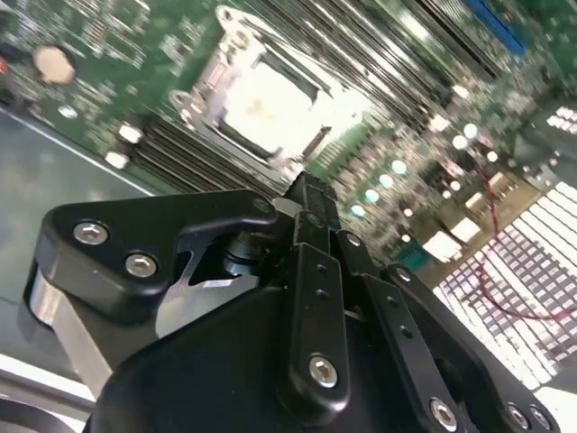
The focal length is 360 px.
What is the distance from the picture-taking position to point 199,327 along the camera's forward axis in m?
0.07

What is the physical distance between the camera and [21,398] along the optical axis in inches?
4.80

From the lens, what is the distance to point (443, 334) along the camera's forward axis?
4.00 inches

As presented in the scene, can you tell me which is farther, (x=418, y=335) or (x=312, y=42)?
(x=312, y=42)

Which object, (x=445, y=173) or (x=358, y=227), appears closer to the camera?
(x=445, y=173)

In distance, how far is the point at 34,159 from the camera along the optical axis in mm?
203

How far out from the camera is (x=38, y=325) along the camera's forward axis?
7.8 cm

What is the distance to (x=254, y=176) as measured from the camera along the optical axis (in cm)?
24.9

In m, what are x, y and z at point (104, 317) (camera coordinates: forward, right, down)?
(0.070, -0.036, 0.021)

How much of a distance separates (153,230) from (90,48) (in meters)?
0.18

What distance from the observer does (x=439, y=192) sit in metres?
0.25

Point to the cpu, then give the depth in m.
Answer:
(270, 99), 0.215 m

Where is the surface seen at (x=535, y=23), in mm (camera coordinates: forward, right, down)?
(170, 119, -92)

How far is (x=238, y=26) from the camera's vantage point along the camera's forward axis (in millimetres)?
199

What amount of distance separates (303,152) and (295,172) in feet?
0.05

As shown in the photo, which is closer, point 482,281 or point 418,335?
point 418,335

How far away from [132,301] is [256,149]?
17.7 centimetres

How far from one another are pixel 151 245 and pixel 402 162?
20.3 cm
